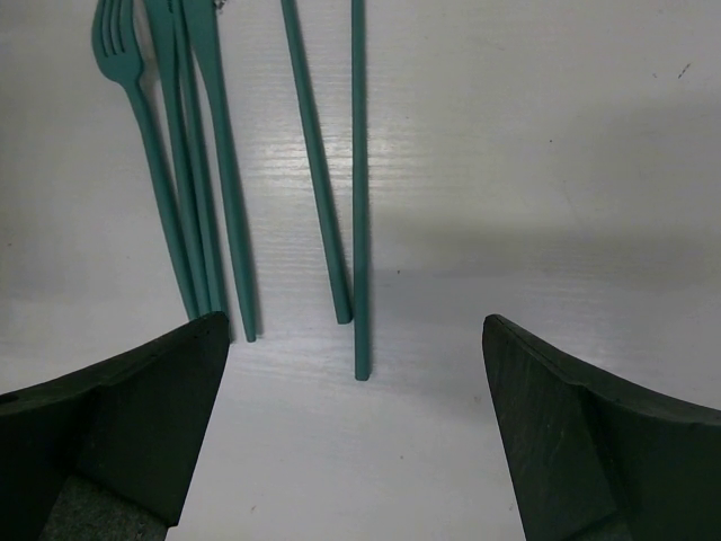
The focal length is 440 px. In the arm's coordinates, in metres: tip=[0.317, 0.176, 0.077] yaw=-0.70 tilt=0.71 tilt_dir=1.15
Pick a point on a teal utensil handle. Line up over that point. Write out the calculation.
Teal utensil handle: pixel (151, 141)
Spot straight below the gripper: (389, 282)
Gap right in the image: about -0.117 m
Gap up in the image: about 0.066 m
Image right, in the arm's axes = (cos(yaw), sin(yaw)) = (cos(-0.70), sin(-0.70)) = (0.765, -0.644)
Image up, in the arm's axes = (-sin(yaw), cos(yaw)) = (0.644, 0.765)
Move = gap right * image right + gap up * image up = -0.117 * (0.765, -0.644) + 0.066 * (0.644, 0.765) = (-0.047, 0.126) m
Target = tip + move = (0.317, 0.176) + (-0.047, 0.126) = (0.270, 0.302) m
Length of the move = sqrt((-0.047)^2 + 0.126^2) = 0.134 m
Lined up before the move (within 0.02 m)? 0.134 >= 0.02, so no
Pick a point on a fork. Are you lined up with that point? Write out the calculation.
Fork: pixel (116, 50)
Spot straight below the gripper: (389, 282)
Gap right in the image: about -0.124 m
Gap up in the image: about 0.106 m
Image right, in the arm's axes = (cos(yaw), sin(yaw)) = (cos(-0.70), sin(-0.70)) = (0.765, -0.644)
Image up, in the arm's axes = (-sin(yaw), cos(yaw)) = (0.644, 0.765)
Move = gap right * image right + gap up * image up = -0.124 * (0.765, -0.644) + 0.106 * (0.644, 0.765) = (-0.027, 0.161) m
Target = tip + move = (0.317, 0.176) + (-0.027, 0.161) = (0.290, 0.337) m
Length of the move = sqrt((-0.027)^2 + 0.161^2) = 0.163 m
Lined up (within 0.02 m)? 0.163 >= 0.02, so no
